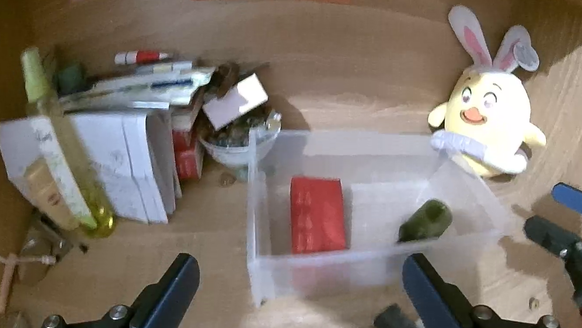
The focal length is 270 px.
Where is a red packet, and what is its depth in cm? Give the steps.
Position in the image: (317, 215)
Edge pixels: (290, 215), (344, 213)
Size in the image = sqrt((344 - 290)**2 + (215 - 213)**2) = 54 px
True size ~ 5.7 cm
Depth = focal length * true size / size in the image = 270 * 5.7 / 54 = 28.5 cm
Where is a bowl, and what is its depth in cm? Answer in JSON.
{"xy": [236, 144], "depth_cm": 30.4}
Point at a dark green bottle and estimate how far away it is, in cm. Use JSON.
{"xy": [425, 220], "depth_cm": 25.2}
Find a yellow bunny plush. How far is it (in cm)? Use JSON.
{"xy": [487, 127], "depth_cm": 31.8}
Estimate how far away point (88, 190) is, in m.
0.218
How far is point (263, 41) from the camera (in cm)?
32.0
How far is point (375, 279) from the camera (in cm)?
22.4
